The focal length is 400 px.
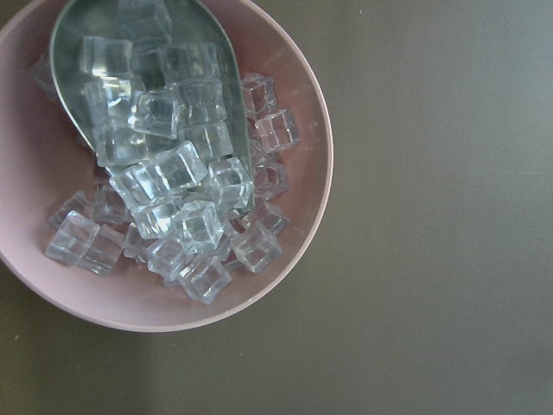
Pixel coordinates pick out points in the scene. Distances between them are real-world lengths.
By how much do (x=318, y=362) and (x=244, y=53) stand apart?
259 millimetres

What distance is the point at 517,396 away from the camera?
37.9 centimetres

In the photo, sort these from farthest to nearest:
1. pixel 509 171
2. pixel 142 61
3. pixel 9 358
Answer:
pixel 509 171 → pixel 9 358 → pixel 142 61

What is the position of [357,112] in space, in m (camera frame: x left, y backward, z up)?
(-0.066, -0.330, 0.077)

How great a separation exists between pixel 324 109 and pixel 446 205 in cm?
17.9

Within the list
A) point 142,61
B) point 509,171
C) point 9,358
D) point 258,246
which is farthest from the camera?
point 509,171

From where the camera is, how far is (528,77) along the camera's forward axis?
0.347 meters

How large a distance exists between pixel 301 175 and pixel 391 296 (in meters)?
0.154

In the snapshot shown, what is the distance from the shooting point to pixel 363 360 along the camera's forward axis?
1.162 ft

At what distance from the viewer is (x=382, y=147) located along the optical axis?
336 millimetres

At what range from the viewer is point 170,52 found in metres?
0.225

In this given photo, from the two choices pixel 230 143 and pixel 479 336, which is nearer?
pixel 230 143

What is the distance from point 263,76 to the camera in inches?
10.57

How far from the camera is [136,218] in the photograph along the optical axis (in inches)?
9.33

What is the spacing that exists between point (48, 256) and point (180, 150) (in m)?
0.107

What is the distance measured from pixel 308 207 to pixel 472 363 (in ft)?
0.804

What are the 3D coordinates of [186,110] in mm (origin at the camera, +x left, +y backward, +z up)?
(52, -228, 55)

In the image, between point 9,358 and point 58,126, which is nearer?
point 58,126

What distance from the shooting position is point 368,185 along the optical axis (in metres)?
0.338

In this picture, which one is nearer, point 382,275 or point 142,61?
point 142,61

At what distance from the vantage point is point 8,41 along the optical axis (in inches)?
8.14

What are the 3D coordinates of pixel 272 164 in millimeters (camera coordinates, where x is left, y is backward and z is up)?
(4, -282, 29)

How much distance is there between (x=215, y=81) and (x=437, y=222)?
23.0 cm
